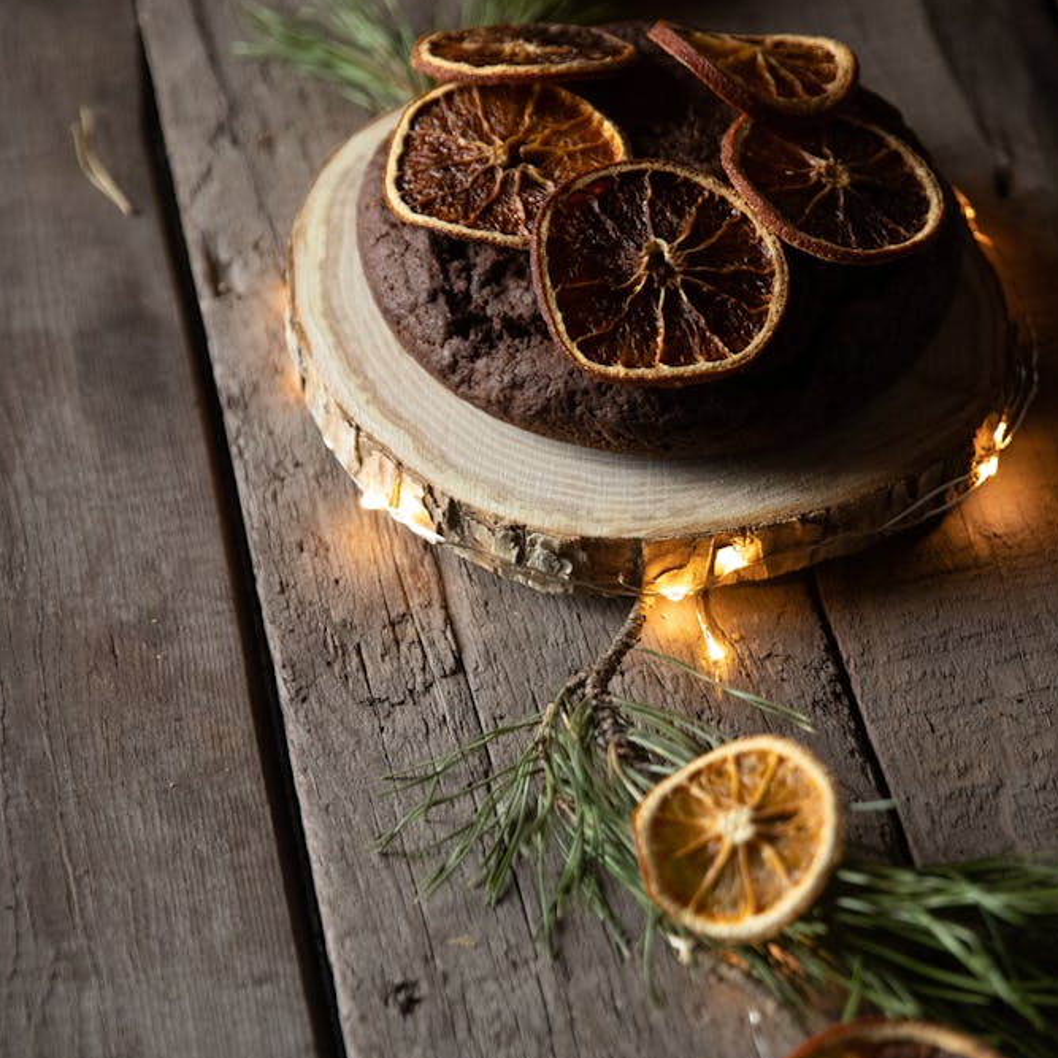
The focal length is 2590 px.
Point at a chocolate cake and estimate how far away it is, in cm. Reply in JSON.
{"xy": [695, 417], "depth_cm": 72.3}
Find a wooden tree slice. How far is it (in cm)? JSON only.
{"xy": [619, 494], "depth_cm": 73.5}
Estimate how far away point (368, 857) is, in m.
0.715
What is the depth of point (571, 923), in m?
0.702
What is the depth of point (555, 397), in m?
0.725
